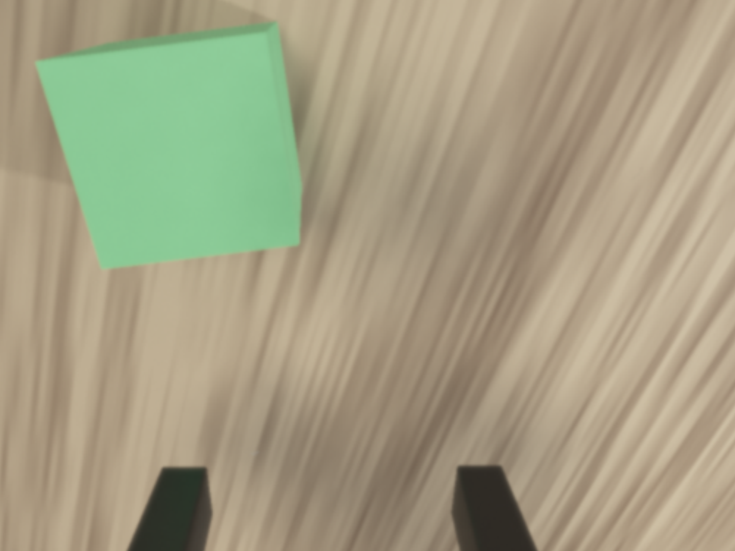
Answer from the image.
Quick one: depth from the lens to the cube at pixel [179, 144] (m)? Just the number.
0.096
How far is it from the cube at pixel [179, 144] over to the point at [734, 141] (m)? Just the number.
0.127
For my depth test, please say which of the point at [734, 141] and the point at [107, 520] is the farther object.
point at [107, 520]
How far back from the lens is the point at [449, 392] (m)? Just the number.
0.169
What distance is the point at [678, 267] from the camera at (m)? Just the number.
0.157
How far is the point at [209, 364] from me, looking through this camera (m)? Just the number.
0.158
